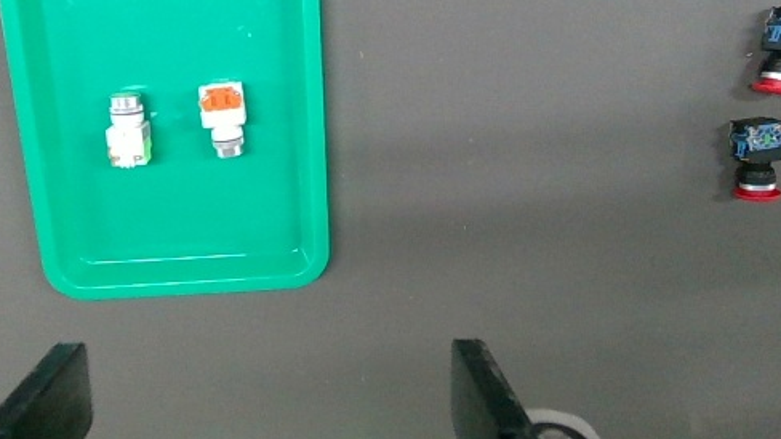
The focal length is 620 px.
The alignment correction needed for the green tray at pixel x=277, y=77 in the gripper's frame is 22 millimeters to the left and 90 millimeters up.
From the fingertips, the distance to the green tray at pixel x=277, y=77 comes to 416 millimeters.
